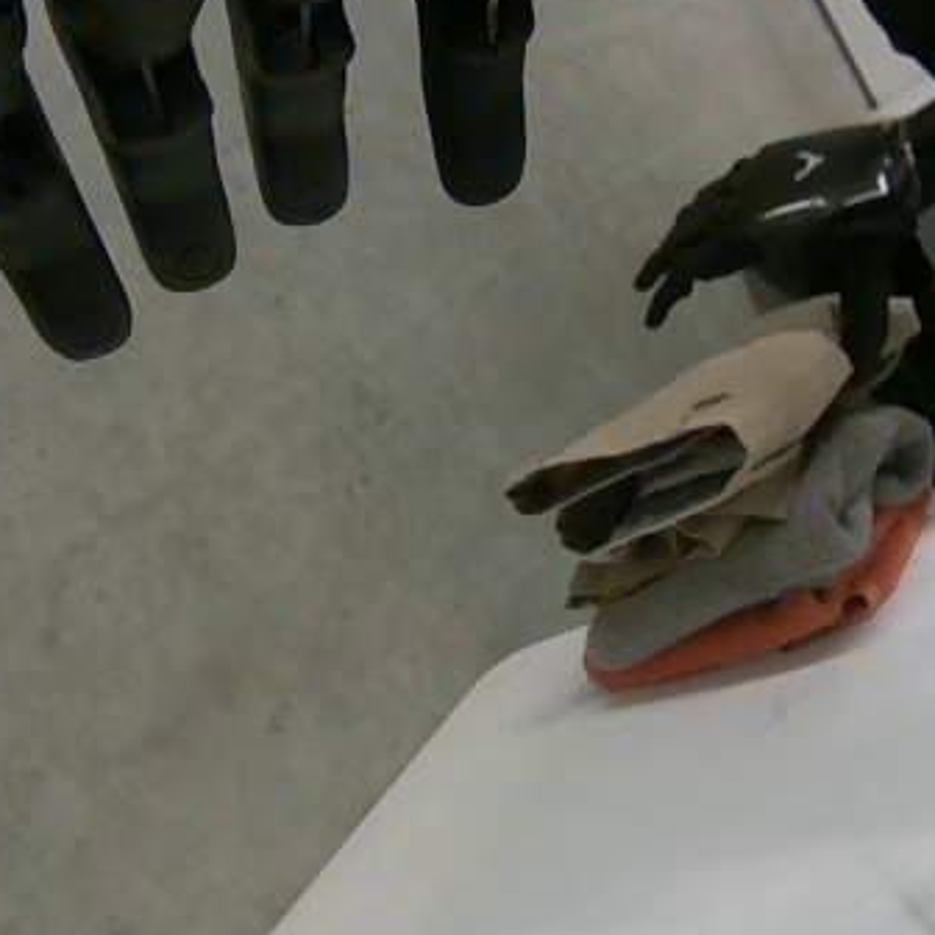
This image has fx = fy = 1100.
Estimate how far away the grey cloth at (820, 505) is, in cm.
67.5
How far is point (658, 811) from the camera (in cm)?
59.3
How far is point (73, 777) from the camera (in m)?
0.713
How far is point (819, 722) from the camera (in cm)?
57.4
